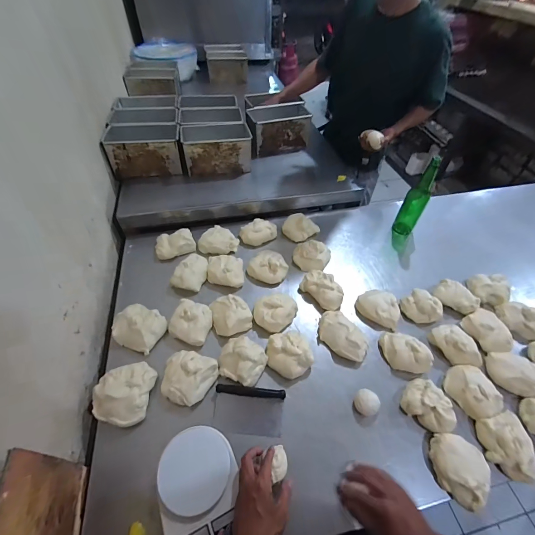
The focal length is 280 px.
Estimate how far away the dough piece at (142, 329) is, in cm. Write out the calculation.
Edges: (114, 317), (162, 336)
Real size ≈ 13.4 cm
Size in the image = √((162 - 114)² + (336 - 317)²) = 52 px
Depth = focal length · real size / size in the image = 280 · 13.4 / 52 = 72.2 cm
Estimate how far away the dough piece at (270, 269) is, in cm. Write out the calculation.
Edges: (249, 260), (286, 274)
Real size ≈ 12.5 cm
Size in the image = √((286 - 249)² + (274 - 260)²) = 40 px
Depth = focal length · real size / size in the image = 280 · 12.5 / 40 = 87.5 cm
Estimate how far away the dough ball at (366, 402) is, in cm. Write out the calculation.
Edges: (366, 388), (366, 417)
Real size ≈ 6.5 cm
Size in the image = 417 - 388 = 29 px
Depth = focal length · real size / size in the image = 280 · 6.5 / 29 = 62.8 cm
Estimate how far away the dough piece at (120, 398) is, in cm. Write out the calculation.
Edges: (126, 364), (126, 427)
Real size ≈ 14.3 cm
Size in the image = 427 - 364 = 63 px
Depth = focal length · real size / size in the image = 280 · 14.3 / 63 = 63.6 cm
